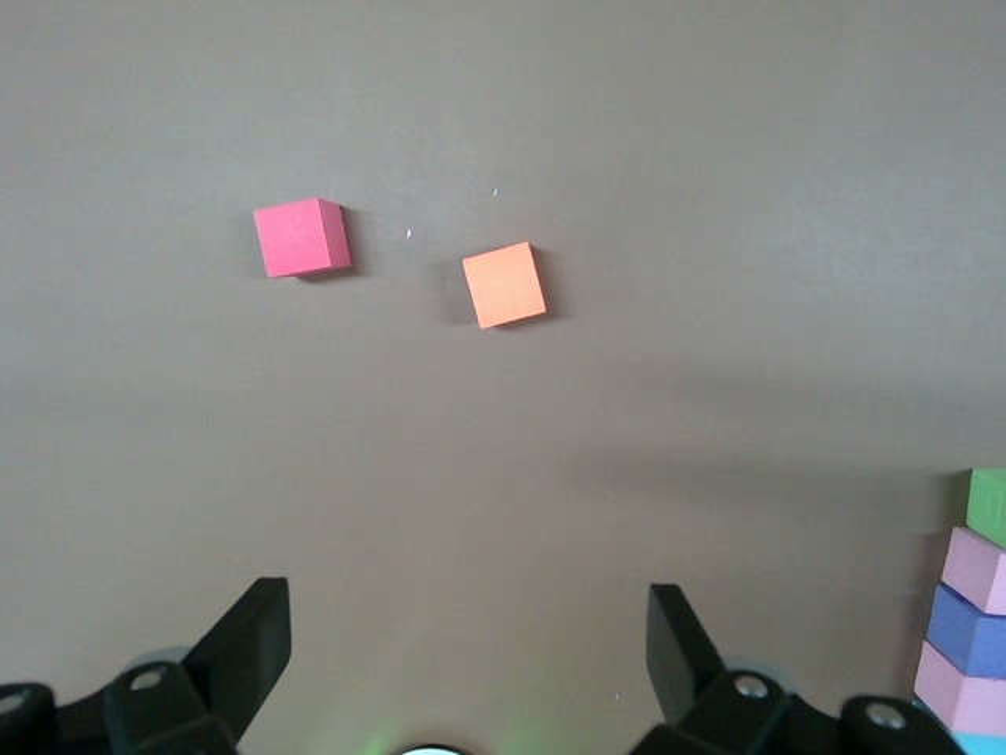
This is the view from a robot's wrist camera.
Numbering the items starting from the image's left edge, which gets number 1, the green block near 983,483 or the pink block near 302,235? The pink block
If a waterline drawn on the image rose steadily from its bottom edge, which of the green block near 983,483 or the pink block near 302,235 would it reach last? The pink block
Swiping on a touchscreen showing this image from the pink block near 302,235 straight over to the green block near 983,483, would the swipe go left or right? Right
